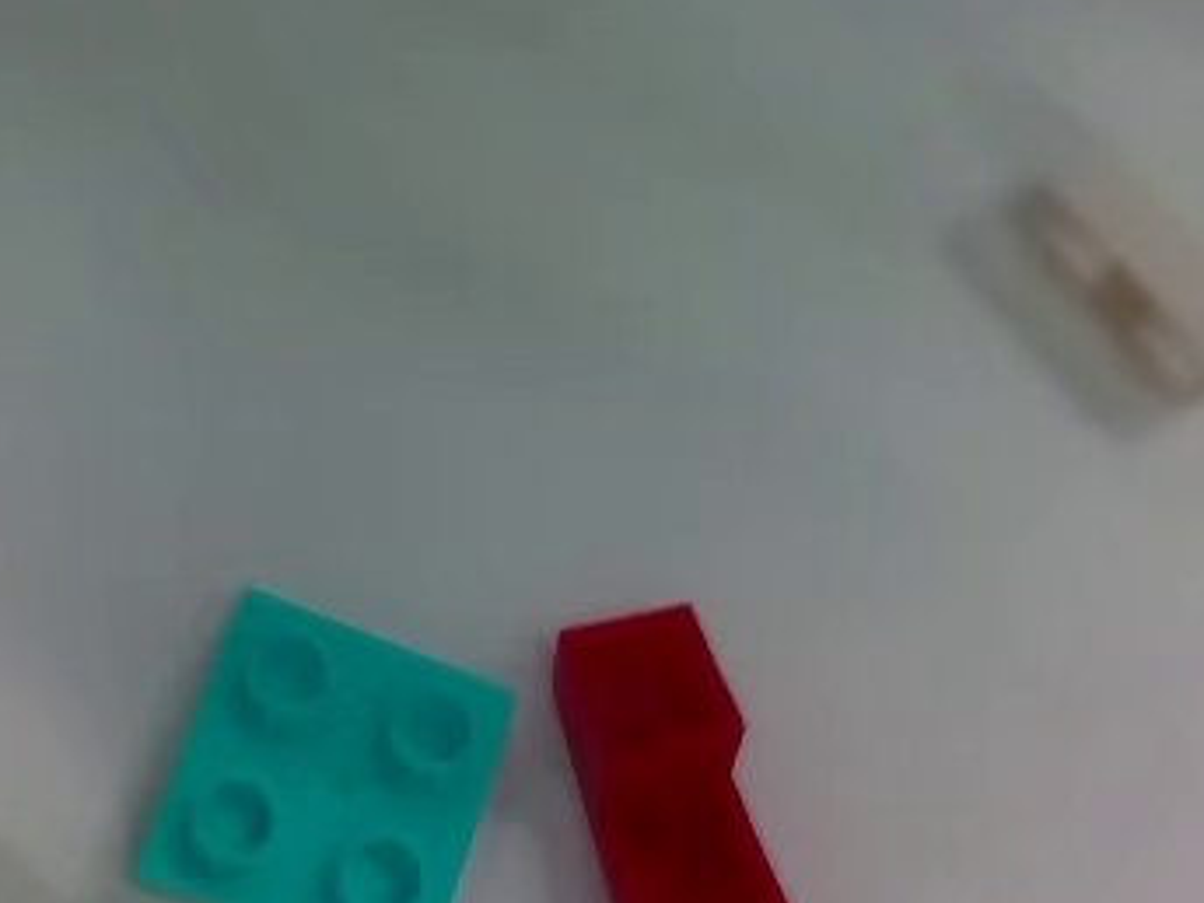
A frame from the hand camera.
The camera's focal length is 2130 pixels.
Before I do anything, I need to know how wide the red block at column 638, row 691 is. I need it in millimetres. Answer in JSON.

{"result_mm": 18}

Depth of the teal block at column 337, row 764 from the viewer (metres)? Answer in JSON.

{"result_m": 0.219}

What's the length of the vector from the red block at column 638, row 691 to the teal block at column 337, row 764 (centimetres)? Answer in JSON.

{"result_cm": 3.3}

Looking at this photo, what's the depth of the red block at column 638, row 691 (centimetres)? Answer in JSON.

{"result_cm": 22.6}

